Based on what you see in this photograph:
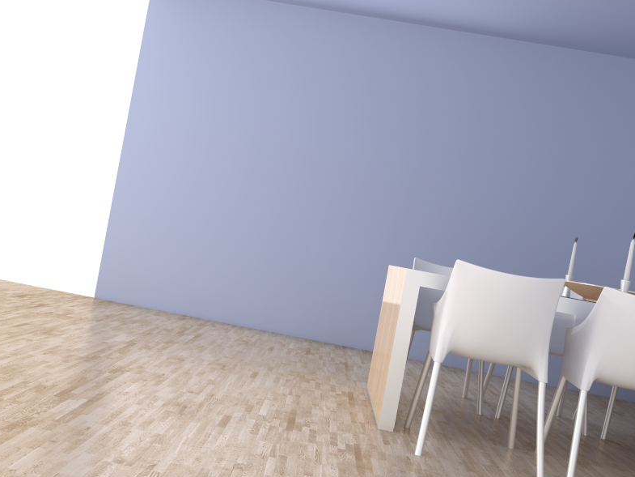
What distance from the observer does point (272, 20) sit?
5958 mm

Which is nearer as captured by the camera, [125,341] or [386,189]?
[125,341]

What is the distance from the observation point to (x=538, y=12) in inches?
207

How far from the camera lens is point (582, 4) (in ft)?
16.3

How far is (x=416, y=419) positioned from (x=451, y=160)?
288 cm

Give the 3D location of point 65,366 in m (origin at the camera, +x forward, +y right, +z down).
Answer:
(3.20, -1.14, 0.58)

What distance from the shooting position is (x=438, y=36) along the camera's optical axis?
5.93 meters

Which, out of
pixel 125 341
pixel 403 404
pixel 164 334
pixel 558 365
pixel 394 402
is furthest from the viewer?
pixel 558 365

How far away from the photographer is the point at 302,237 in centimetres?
591

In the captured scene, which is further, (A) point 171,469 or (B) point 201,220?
(B) point 201,220

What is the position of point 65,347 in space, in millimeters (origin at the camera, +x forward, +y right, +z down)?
(3638, -1302, 559)

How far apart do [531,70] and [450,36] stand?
70 cm

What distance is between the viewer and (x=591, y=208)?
5.87 metres

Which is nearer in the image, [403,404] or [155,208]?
[403,404]

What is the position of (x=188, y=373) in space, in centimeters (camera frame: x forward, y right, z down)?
(357, -65, 68)

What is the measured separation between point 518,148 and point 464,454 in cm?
345

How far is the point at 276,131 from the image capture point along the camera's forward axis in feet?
19.5

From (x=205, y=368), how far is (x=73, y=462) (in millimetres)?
1761

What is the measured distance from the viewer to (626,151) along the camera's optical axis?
19.3 feet

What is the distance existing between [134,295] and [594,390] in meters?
3.81

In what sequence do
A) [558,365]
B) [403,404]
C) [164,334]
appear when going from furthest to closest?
[558,365] > [164,334] > [403,404]

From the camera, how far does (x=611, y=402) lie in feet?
13.2

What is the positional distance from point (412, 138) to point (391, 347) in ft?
9.86
